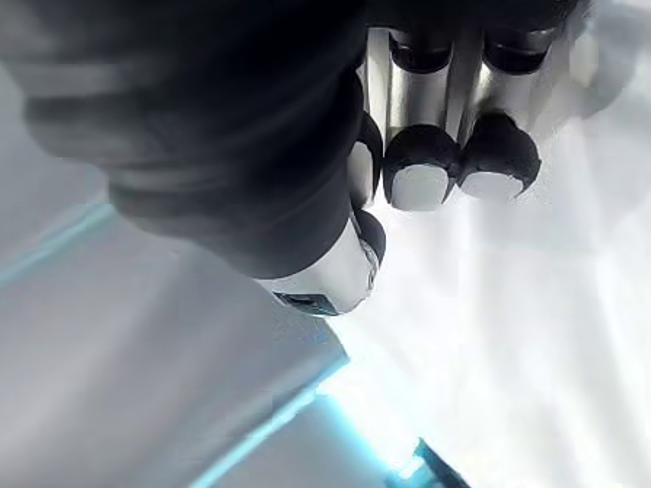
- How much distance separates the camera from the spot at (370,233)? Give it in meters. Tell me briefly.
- About 0.117 m from the camera.
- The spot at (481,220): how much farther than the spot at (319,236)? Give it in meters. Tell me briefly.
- Around 0.089 m, I think.
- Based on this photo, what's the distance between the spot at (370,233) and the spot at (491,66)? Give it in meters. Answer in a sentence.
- My estimate is 0.050 m.
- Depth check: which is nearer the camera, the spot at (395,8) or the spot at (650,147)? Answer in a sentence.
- Pretty sure it's the spot at (395,8).
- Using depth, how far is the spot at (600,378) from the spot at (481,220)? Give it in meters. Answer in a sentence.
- My estimate is 0.068 m.
